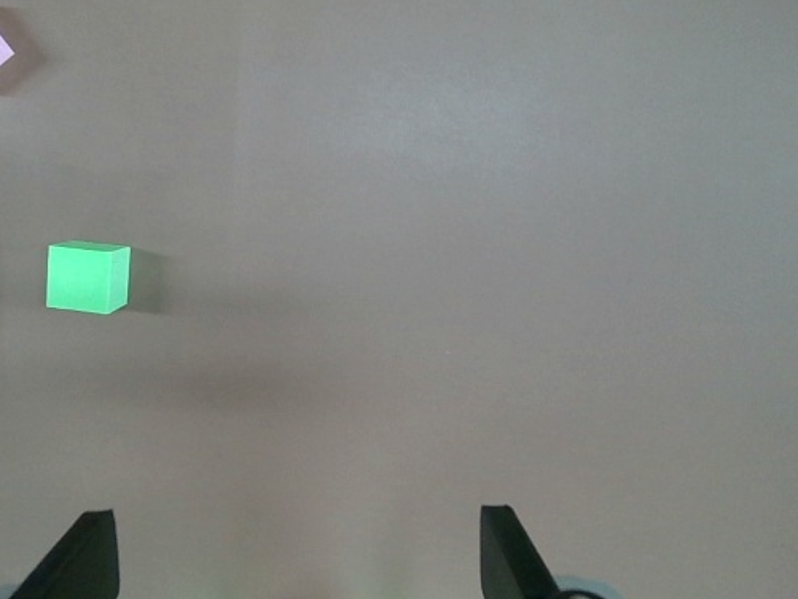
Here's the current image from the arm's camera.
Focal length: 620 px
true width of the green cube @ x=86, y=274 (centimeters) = 7.5
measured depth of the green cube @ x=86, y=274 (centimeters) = 58.6
